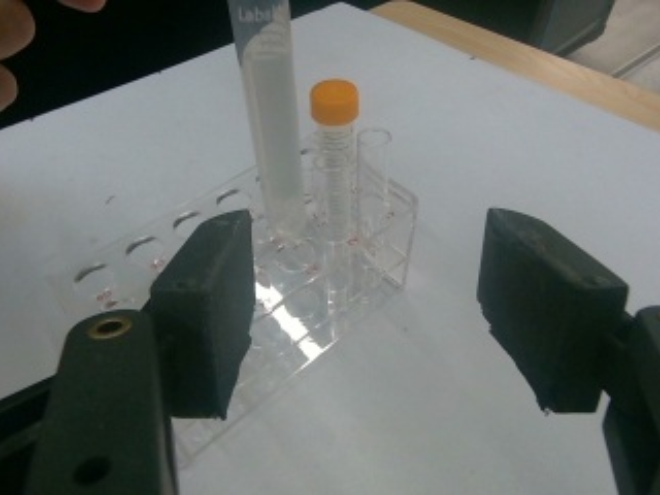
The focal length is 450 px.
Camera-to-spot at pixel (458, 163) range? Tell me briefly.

Approximately 13.6 inches.

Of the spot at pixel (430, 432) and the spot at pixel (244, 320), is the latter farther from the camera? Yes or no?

No

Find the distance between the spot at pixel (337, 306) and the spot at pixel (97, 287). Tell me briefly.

Estimated: 4.4 inches.

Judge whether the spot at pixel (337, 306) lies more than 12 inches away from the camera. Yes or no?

No

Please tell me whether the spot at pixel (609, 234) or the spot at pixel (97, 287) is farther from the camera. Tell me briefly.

The spot at pixel (609, 234) is the more distant one.

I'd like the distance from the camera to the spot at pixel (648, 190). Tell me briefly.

Around 12.5 inches.

